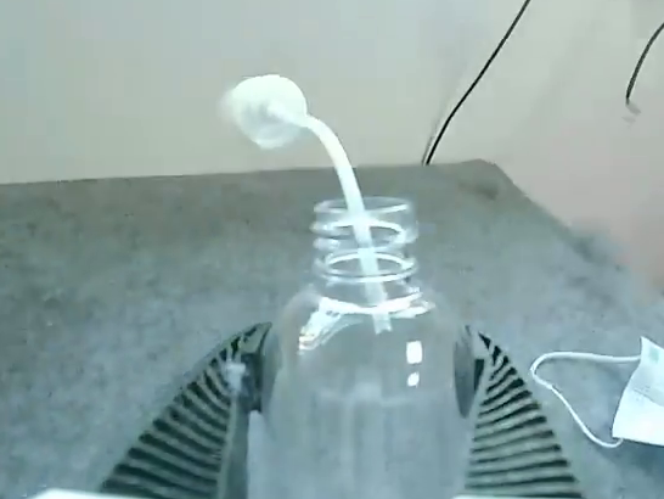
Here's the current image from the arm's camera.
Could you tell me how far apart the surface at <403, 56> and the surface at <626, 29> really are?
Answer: Around 28.1 centimetres.
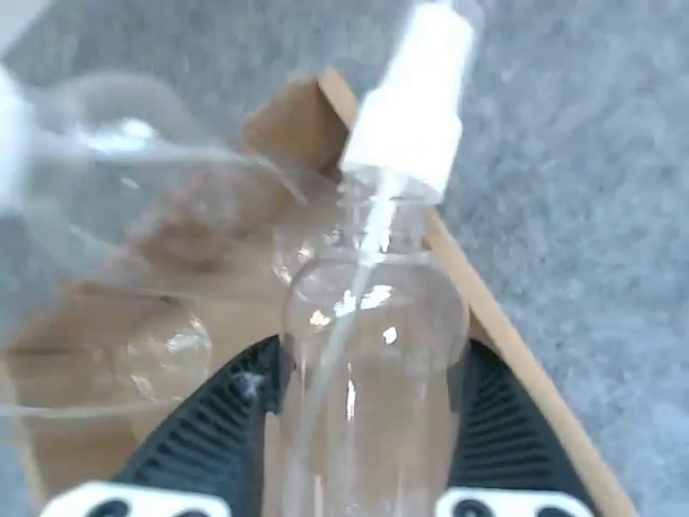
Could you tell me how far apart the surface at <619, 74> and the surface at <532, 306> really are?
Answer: Around 7.2 centimetres.
